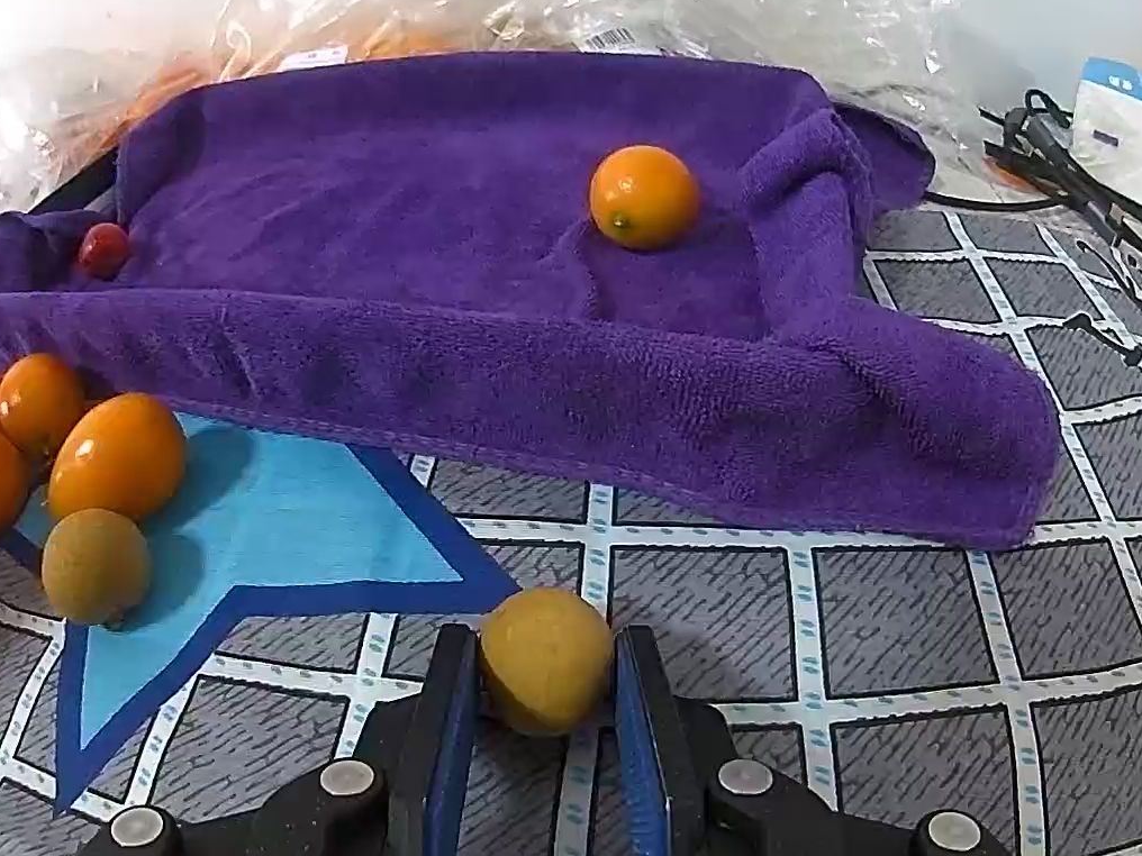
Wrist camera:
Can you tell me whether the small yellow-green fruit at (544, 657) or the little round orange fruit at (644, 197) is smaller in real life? The small yellow-green fruit
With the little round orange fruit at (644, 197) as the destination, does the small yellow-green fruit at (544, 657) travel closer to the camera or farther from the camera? Farther
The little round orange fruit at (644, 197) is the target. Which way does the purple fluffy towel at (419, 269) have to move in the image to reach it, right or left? Right
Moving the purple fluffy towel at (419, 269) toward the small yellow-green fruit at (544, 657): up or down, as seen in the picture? Down
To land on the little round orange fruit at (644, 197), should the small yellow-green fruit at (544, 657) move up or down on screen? Up
